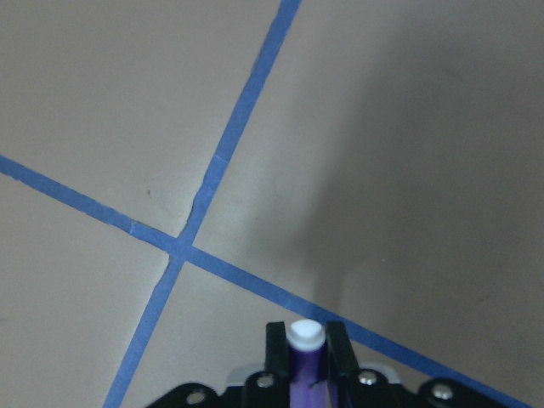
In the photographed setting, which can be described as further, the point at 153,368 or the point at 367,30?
the point at 153,368

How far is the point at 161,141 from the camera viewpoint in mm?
231

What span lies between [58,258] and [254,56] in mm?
170

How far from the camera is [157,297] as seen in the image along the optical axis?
24.1 cm

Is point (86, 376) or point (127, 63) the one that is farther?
point (86, 376)

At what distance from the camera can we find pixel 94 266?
0.241m

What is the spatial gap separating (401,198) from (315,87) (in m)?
0.080

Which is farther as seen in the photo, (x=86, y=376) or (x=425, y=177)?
(x=86, y=376)

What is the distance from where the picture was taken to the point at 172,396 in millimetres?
104

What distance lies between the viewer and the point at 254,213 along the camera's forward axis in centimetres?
23.3

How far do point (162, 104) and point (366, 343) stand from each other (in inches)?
7.31

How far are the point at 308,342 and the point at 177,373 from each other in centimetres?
14.0

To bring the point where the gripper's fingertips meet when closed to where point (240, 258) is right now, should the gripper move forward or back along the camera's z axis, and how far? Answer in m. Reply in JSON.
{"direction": "forward", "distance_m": 0.075}

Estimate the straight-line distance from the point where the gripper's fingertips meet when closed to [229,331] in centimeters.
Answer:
9.2

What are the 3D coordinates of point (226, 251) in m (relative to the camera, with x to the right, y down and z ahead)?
(-0.029, 0.027, 0.236)

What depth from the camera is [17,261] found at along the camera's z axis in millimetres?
243

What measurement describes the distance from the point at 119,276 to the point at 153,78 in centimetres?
12.0

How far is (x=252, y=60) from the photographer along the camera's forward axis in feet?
0.735

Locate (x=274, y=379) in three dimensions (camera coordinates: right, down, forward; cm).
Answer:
(0.0, 5.0, 11.3)

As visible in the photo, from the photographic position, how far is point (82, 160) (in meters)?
0.235

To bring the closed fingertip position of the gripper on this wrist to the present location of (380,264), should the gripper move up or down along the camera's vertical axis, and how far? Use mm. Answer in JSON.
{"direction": "up", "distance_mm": 23}

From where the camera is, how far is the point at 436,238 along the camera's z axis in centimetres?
22.8

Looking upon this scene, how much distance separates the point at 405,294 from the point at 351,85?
125mm

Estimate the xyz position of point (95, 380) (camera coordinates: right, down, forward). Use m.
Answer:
(-0.113, 0.110, 0.248)

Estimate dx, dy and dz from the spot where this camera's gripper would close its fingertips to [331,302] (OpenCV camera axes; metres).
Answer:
(0.021, 0.000, 0.075)
